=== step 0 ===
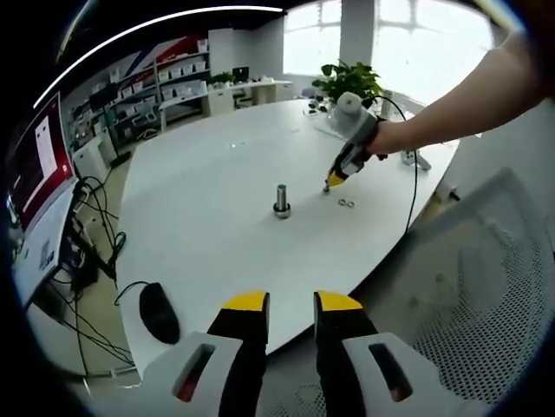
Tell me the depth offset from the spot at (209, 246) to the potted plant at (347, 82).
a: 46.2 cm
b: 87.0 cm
a
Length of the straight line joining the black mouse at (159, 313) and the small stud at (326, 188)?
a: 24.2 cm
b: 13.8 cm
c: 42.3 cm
c
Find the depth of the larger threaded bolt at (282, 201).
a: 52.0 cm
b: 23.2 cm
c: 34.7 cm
c
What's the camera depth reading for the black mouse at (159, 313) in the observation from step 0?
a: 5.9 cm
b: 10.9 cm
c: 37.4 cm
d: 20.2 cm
d
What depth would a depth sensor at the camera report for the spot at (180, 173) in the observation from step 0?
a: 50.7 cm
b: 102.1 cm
a
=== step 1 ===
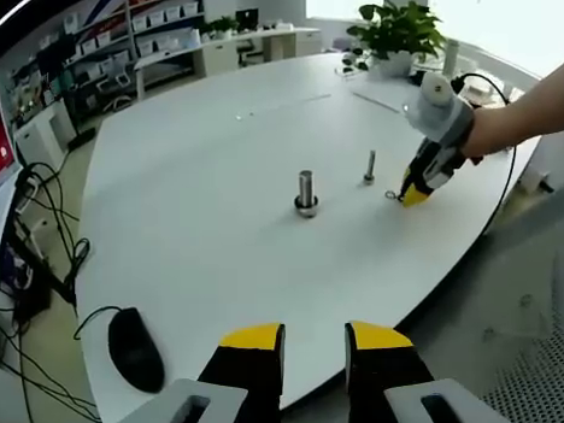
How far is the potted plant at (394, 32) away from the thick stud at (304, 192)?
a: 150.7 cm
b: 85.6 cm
b
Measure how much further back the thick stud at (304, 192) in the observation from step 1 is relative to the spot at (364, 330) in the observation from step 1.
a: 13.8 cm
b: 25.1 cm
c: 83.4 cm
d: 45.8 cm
b
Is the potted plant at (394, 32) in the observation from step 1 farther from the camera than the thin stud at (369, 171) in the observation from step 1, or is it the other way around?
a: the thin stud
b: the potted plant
b
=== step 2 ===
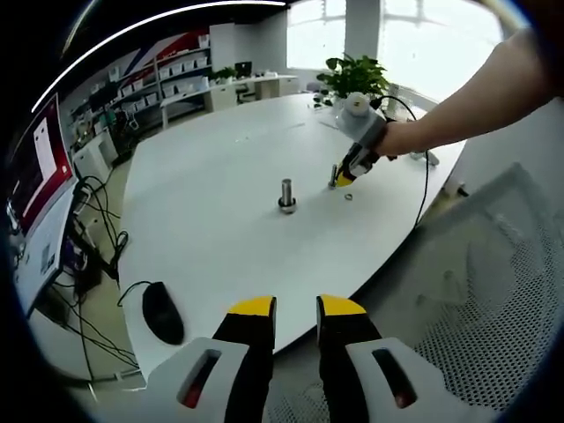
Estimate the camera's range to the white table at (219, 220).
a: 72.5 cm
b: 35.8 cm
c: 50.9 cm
b
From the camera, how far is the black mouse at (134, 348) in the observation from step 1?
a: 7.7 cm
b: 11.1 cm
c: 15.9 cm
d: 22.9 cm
d
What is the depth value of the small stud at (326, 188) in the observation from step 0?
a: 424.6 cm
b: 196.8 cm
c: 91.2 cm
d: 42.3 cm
d
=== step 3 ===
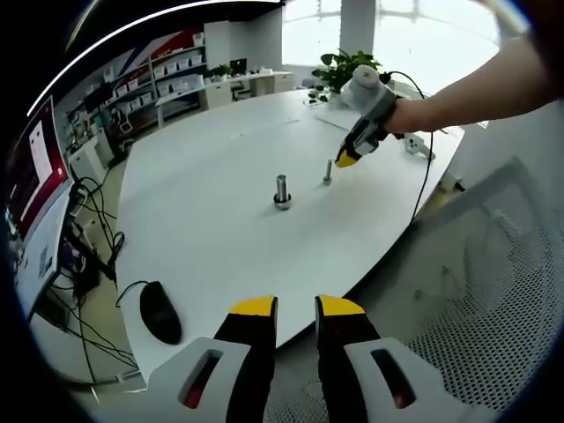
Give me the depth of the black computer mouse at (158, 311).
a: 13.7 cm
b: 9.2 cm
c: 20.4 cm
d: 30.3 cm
c
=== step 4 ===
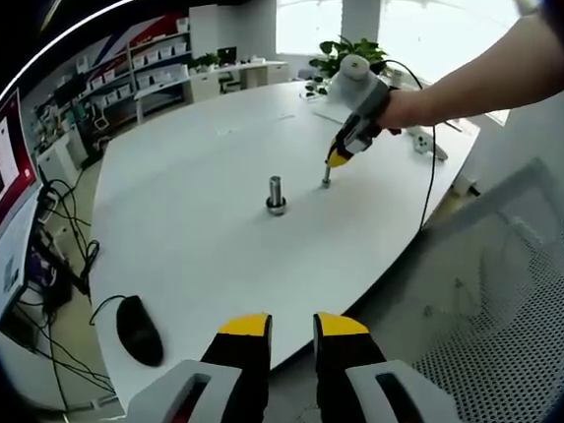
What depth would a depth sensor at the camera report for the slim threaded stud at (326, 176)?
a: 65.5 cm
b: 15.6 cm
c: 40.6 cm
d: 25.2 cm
c
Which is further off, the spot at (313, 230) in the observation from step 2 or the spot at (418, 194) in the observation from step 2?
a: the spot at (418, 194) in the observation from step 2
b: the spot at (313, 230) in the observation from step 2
a
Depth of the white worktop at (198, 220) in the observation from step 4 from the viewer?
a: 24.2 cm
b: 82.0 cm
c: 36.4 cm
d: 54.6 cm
c
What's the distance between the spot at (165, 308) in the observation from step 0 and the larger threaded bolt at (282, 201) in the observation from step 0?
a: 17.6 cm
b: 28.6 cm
b
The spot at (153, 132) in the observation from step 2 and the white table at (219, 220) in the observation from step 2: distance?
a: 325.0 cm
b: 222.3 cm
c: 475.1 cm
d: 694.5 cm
c
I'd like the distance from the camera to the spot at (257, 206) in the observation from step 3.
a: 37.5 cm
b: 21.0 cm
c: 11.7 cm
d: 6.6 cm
a
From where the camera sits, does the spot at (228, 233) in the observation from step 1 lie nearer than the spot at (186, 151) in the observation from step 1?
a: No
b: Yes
b
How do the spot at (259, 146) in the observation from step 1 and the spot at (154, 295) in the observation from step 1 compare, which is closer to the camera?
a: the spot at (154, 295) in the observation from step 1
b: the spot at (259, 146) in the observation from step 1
a
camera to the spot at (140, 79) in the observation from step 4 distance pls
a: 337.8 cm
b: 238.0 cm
a
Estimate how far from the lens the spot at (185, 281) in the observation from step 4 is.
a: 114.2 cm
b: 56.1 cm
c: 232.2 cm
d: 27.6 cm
d
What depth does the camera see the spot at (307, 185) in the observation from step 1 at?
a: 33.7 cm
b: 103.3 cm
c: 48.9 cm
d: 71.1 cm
a
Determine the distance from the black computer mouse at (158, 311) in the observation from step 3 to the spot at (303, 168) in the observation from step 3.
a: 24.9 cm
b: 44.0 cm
b
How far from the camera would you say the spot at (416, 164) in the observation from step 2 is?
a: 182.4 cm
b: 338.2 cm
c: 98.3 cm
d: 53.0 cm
d
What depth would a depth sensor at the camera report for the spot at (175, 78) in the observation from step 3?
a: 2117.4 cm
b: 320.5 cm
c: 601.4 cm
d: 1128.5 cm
b
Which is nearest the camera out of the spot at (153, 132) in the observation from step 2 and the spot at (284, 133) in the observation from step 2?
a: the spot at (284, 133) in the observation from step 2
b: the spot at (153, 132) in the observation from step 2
a
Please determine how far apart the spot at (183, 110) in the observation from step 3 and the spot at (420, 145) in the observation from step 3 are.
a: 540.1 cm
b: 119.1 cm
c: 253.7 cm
a
